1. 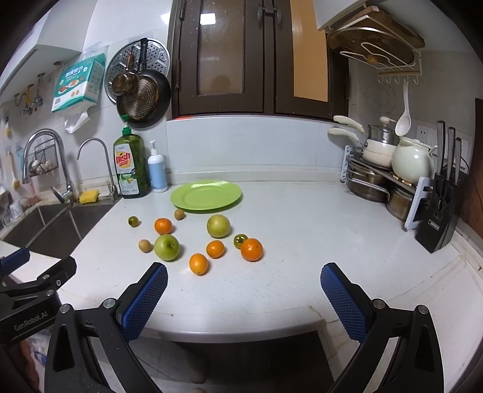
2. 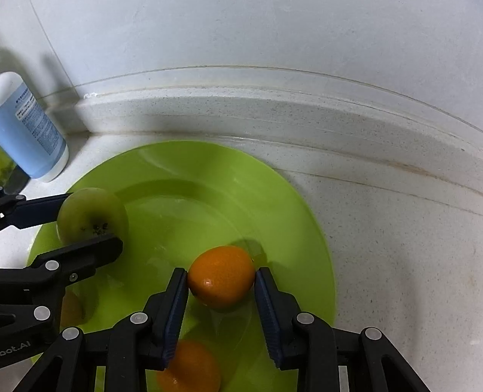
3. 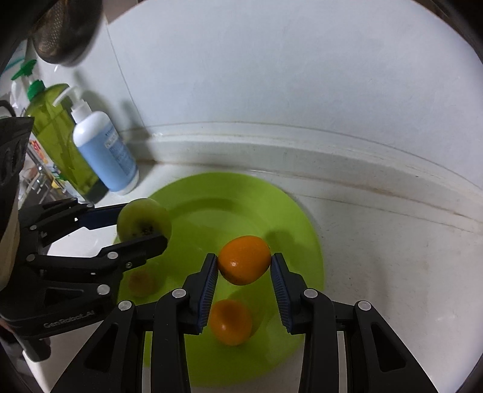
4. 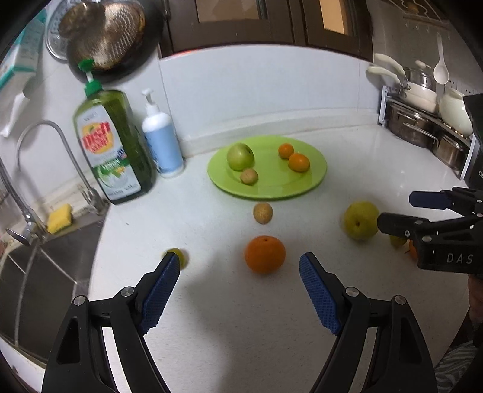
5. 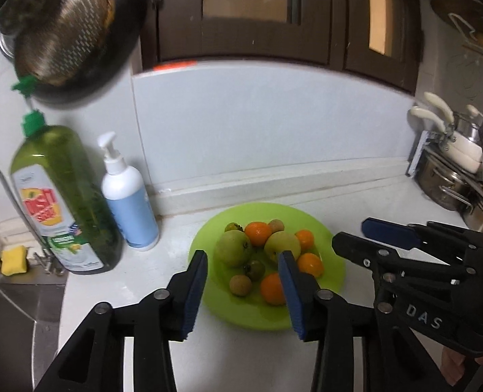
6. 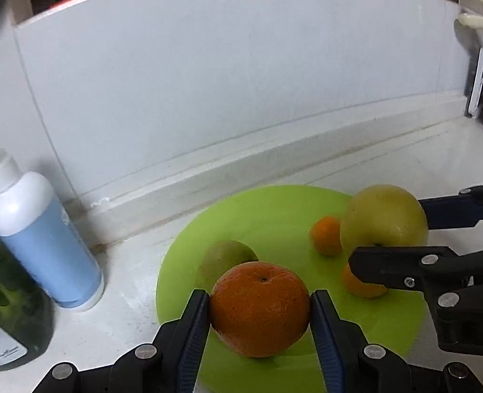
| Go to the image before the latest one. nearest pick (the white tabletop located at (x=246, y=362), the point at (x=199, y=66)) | the white tabletop located at (x=246, y=362) |
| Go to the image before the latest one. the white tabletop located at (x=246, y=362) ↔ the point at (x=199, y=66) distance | 0.385 meters |
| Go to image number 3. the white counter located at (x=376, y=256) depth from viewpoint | 0.155 meters |
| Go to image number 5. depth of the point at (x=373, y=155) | 0.454 meters |
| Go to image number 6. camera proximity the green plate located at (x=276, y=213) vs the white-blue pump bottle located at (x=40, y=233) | the white-blue pump bottle |
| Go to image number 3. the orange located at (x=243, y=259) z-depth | 0.108 meters |
